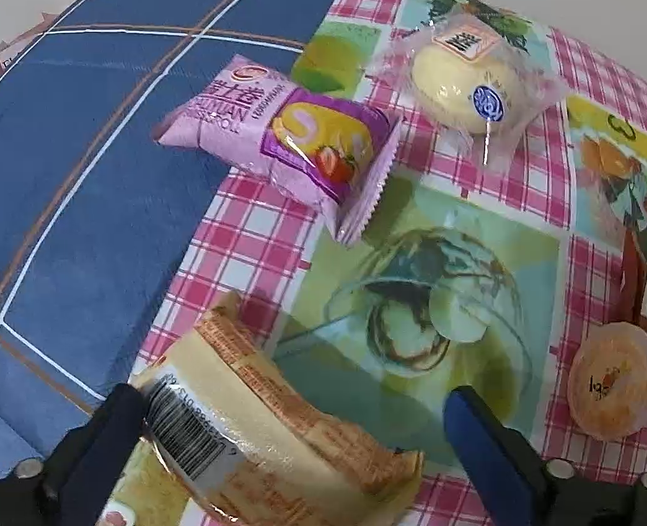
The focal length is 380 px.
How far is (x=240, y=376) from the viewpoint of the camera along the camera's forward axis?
104 mm

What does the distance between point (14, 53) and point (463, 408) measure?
30.86 inches

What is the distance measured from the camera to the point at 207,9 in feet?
0.789

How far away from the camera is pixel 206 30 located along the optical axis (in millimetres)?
226

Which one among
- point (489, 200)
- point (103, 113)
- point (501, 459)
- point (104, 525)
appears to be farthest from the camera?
point (103, 113)

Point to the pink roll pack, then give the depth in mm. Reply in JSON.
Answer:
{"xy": [287, 136], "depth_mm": 136}

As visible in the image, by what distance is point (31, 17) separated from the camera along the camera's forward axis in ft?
1.293

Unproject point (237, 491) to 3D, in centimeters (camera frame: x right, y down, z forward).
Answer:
(-2.3, 6.2, 8.9)

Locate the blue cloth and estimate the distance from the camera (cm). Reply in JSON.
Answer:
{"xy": [46, 205], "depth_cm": 16.7}

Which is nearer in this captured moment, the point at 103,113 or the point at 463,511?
the point at 463,511

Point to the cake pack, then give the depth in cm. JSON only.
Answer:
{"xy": [275, 471], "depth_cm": 8.9}

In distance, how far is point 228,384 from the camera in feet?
0.335

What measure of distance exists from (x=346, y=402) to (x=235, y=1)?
0.292 metres

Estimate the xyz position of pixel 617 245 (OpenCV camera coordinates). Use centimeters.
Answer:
(16.1, -1.2, 16.2)

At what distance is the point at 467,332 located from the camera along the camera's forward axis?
0.478 feet

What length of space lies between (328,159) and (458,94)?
0.233 ft

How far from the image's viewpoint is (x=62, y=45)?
234mm

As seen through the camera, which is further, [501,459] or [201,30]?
[201,30]

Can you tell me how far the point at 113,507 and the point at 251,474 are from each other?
0.079m

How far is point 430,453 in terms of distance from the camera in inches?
4.98
